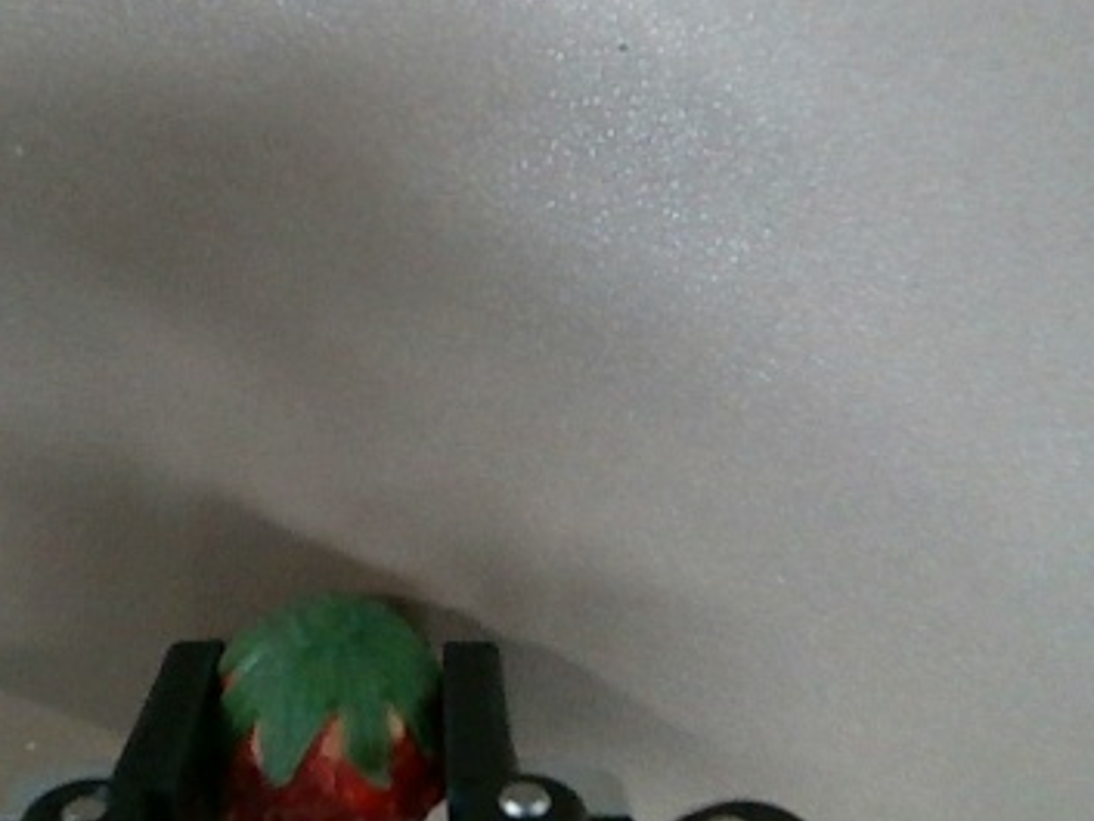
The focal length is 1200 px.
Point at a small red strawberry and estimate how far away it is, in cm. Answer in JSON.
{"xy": [333, 683], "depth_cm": 13.9}
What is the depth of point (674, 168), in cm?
15.0
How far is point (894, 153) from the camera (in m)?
0.151
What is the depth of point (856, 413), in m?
0.156
